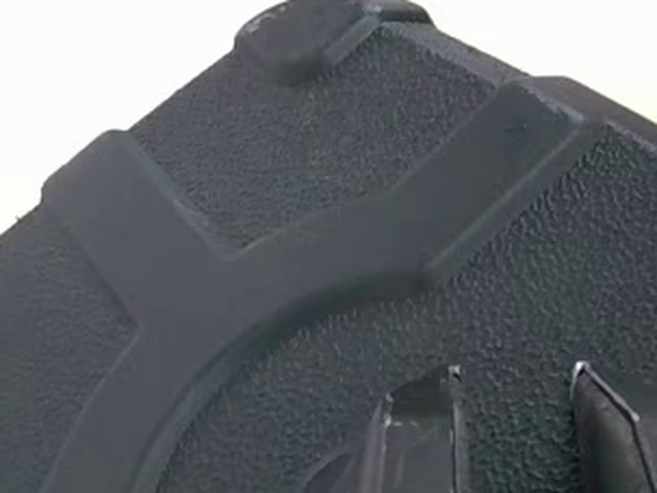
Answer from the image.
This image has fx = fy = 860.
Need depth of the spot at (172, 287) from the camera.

Approximately 143 mm.

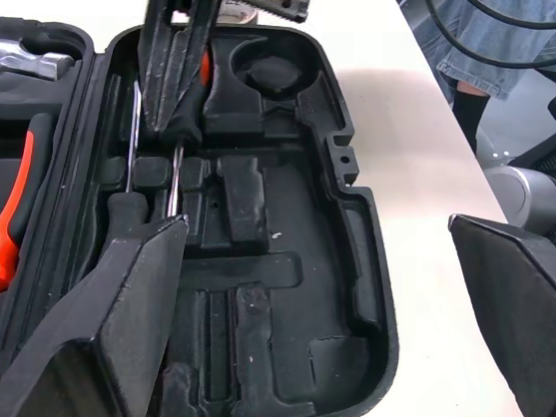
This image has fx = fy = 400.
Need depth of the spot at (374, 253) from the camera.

Approximately 180 mm.

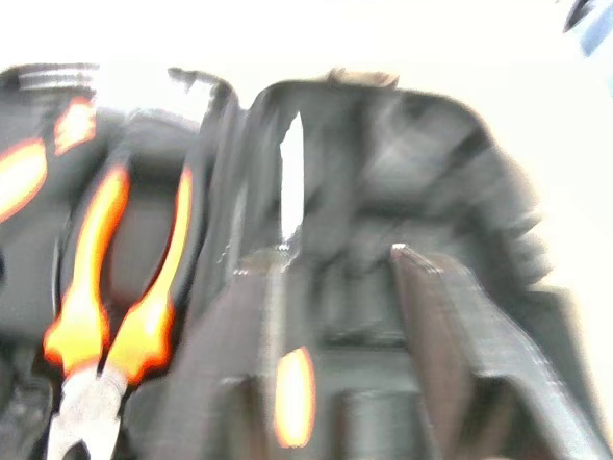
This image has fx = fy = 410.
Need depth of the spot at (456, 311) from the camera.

Approximately 68 mm.

